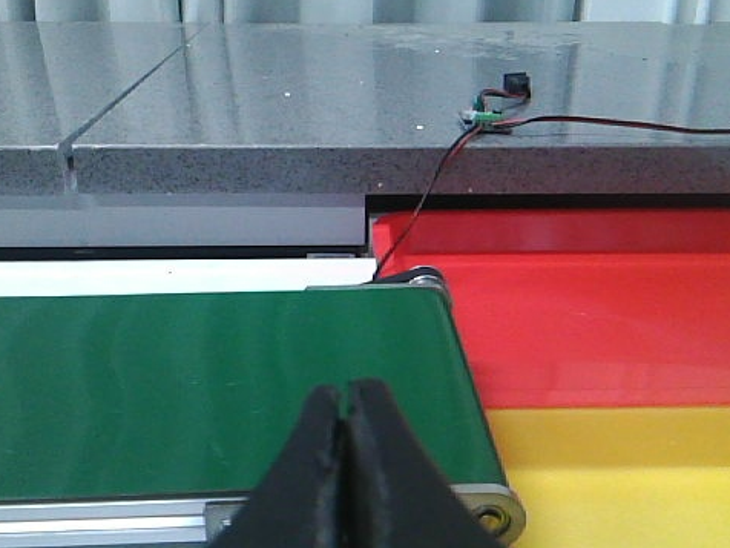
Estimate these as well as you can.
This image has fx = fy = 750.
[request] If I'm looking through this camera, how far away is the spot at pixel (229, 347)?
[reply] 0.357 meters
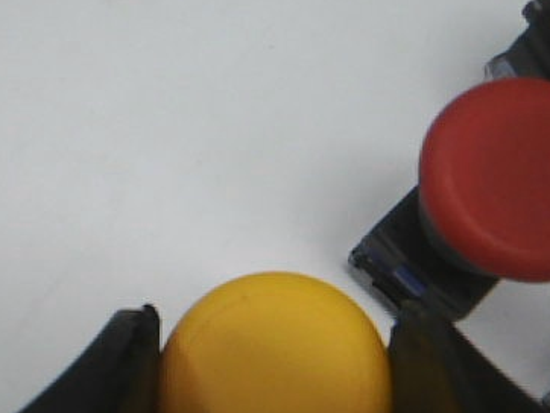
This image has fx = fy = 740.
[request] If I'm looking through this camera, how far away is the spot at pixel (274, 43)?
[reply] 0.221 meters
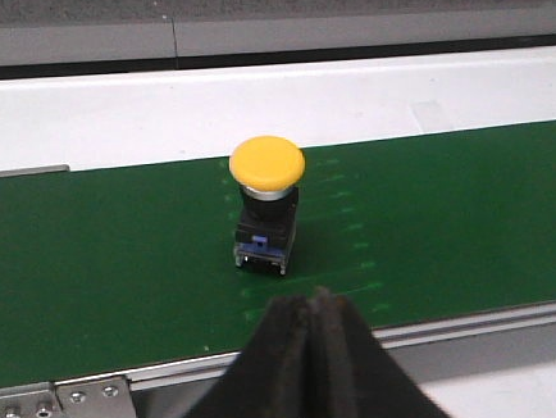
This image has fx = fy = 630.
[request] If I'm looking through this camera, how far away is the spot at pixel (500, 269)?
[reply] 0.366 meters
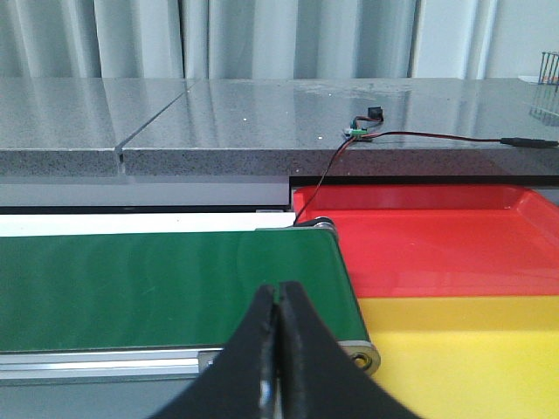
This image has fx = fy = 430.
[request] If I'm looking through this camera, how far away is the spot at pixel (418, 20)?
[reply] 1.134 meters
